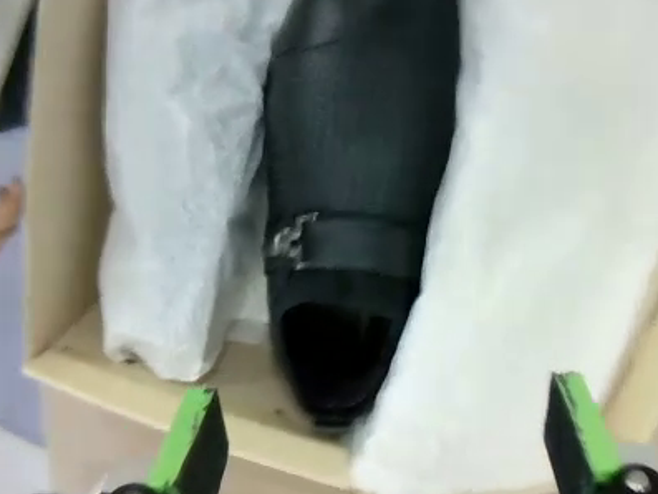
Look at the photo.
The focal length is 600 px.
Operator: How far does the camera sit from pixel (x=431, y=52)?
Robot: 25.5cm, roughly.
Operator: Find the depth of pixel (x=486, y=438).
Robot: I'd say 34.2cm.
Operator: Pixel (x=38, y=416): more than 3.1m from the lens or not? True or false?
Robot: False.
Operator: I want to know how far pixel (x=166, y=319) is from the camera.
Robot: About 32.0cm from the camera.
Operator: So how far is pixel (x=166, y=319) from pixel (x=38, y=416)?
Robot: It comes to 196.9cm.
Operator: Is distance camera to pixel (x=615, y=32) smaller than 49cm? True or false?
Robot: True.
